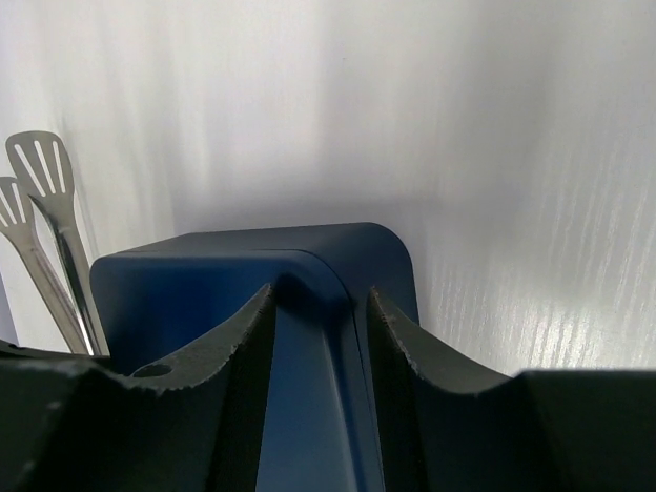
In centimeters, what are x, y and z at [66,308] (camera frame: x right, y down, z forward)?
(-26.6, 6.4, 41.6)

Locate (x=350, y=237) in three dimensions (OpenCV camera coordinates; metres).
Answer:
(0.009, -0.004, 0.172)

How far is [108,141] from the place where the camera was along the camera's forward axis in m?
0.31

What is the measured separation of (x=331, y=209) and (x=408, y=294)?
0.186ft

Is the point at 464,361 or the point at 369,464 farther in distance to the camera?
the point at 369,464

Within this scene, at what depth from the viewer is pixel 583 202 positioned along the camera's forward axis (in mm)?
141

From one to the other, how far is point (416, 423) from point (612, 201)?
0.12 meters

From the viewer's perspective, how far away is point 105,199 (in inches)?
13.27

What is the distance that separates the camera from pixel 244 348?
90mm

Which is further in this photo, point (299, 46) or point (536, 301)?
point (299, 46)

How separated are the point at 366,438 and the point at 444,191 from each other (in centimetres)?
10.1

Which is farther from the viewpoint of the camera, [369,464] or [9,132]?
[9,132]

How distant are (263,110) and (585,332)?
177 millimetres

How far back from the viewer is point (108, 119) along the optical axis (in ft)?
0.99

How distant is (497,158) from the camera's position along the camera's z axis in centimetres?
15.4

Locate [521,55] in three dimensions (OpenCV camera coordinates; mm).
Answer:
(67, -66, 141)

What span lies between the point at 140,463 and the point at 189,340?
152mm

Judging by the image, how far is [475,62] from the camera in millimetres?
150

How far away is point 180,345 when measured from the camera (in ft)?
0.65

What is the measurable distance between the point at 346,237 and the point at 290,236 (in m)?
0.03

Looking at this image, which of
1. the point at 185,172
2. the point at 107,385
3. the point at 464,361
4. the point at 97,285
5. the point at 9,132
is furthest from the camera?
the point at 9,132

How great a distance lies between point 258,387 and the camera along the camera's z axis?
0.11m

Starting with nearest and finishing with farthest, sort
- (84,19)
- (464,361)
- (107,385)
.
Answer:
(107,385) → (464,361) → (84,19)
